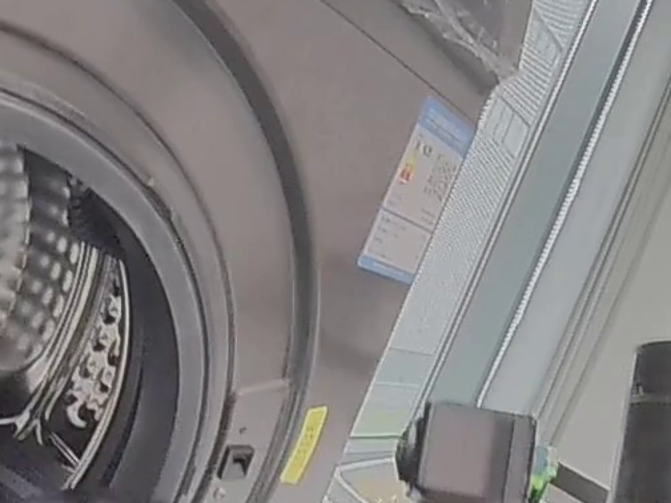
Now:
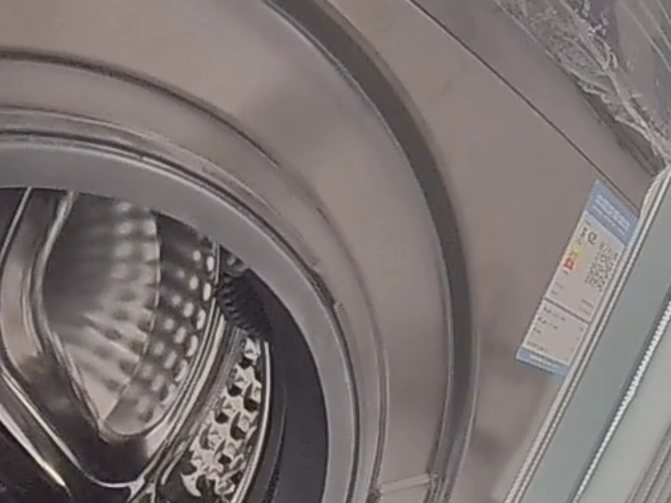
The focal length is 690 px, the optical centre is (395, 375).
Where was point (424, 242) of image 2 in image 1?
[259, 157]
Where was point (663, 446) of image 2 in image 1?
[553, 364]
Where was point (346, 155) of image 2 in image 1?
[177, 78]
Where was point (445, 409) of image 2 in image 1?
[293, 317]
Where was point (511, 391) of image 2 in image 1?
[359, 299]
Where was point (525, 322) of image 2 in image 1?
[364, 232]
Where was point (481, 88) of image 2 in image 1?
[304, 11]
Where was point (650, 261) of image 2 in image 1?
[534, 185]
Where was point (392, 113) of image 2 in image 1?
[218, 38]
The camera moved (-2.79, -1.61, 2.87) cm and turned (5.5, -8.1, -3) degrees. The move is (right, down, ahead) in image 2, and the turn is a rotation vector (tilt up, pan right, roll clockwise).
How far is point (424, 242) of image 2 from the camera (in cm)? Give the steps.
Match in image 1: (259, 157)
Lens distortion: too large to triangulate
Estimated depth ≈ 31.4 cm
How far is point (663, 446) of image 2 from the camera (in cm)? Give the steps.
Match in image 1: (553, 364)
Lens distortion: too large to triangulate
Estimated depth ≈ 211.0 cm
